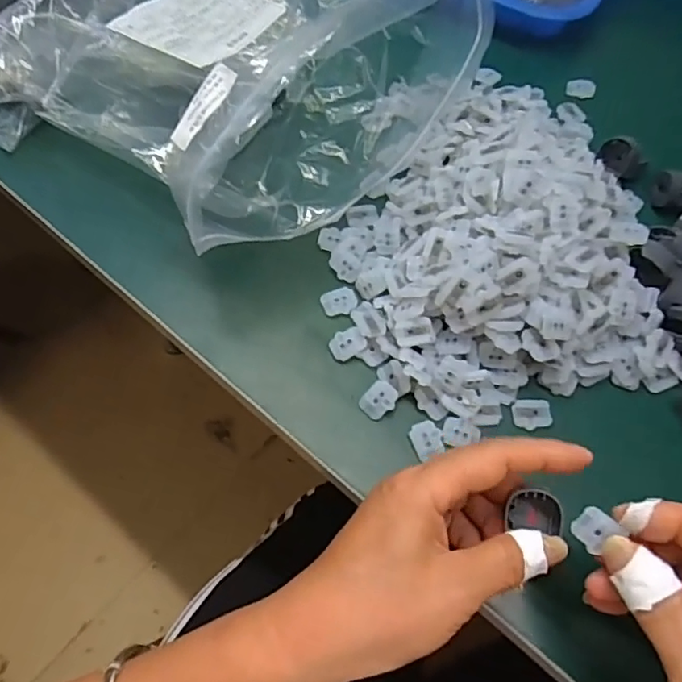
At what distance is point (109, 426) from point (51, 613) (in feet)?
1.016

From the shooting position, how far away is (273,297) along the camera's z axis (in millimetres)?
382

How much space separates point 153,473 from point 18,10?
2.545ft

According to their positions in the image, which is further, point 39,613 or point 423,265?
point 39,613

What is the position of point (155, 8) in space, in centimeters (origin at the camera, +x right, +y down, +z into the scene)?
(-13.2, -23.7, 40.5)

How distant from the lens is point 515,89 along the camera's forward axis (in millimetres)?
451

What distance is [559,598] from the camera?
0.293 meters

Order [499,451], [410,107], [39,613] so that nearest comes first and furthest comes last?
[499,451] < [410,107] < [39,613]

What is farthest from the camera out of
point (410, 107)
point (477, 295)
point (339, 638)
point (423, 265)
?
point (410, 107)

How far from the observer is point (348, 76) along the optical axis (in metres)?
0.467

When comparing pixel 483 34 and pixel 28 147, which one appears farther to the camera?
pixel 28 147

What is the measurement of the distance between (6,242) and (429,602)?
102.8 centimetres

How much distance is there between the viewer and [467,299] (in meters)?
0.319

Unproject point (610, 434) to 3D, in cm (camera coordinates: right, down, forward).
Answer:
(16.1, 5.6, 34.0)

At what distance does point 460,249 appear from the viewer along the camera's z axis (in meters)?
0.335

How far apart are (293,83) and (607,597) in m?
0.419

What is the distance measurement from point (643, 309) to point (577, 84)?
0.751 feet

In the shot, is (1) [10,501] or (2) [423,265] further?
(1) [10,501]

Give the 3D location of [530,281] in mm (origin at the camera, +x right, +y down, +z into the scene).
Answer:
(108, -34, 322)

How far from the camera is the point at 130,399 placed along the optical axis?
1016mm

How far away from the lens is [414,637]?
219 mm

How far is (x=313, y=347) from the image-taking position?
35.4 cm

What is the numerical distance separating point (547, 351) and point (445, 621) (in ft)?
0.532
